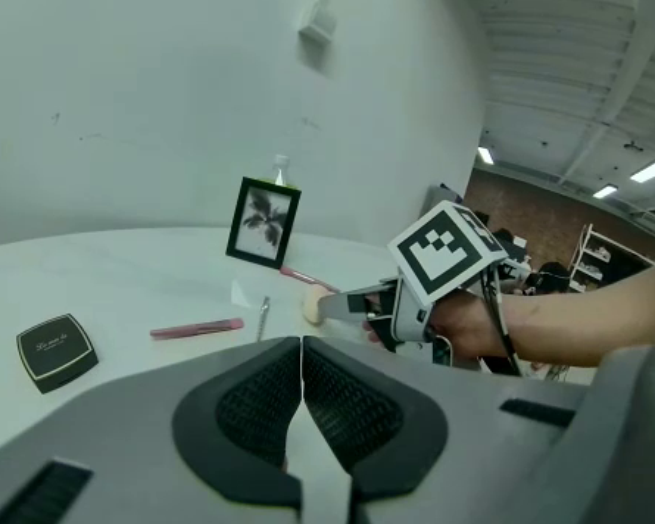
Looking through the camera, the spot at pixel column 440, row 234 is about 0.18m away.
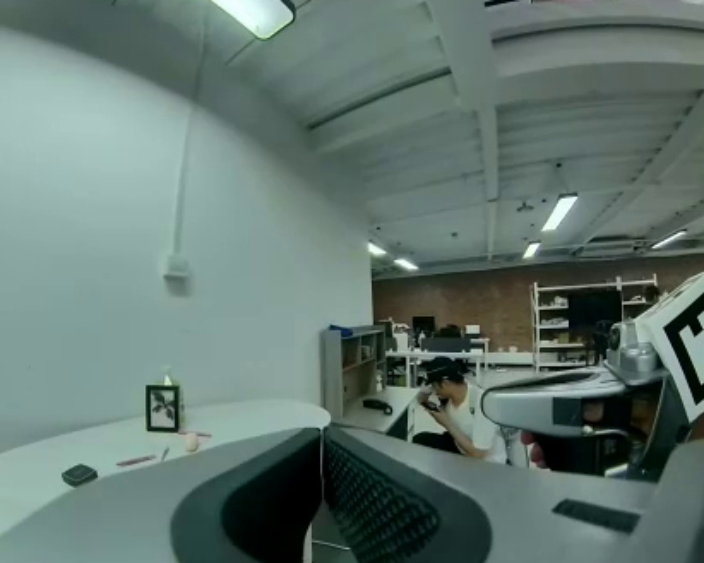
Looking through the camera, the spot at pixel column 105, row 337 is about 0.65m away.
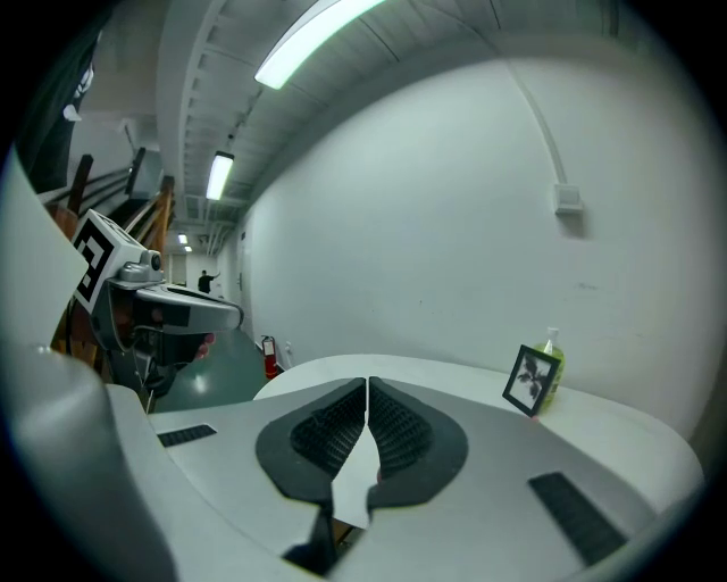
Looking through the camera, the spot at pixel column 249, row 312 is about 2.47m away.
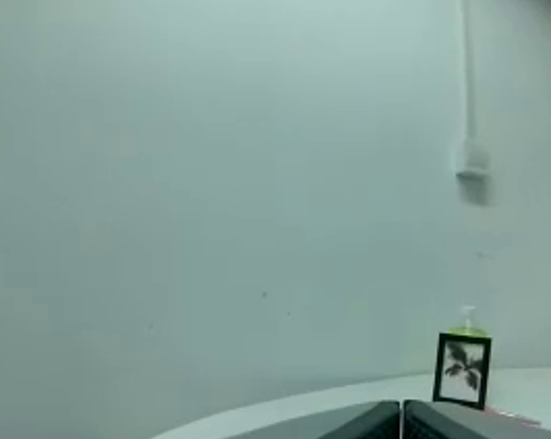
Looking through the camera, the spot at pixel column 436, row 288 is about 0.72m away.
